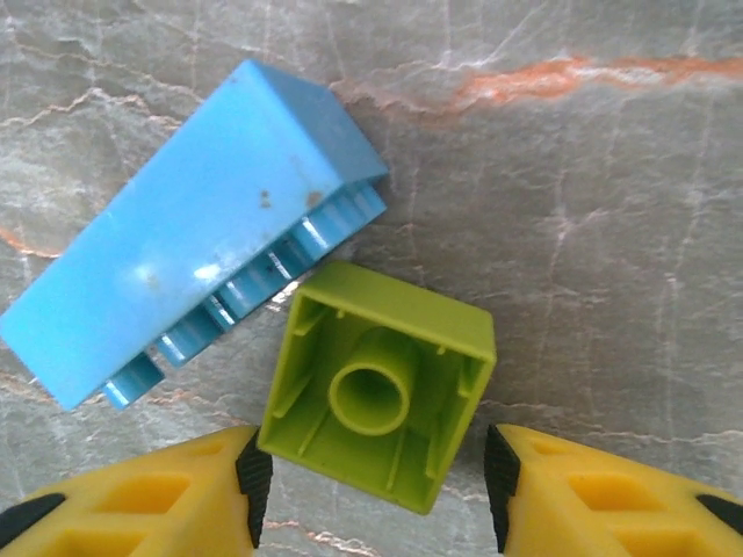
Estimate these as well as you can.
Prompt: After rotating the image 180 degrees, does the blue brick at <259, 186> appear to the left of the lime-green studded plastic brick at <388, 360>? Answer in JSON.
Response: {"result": "no"}

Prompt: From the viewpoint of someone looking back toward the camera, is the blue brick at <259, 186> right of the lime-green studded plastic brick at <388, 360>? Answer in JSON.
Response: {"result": "yes"}

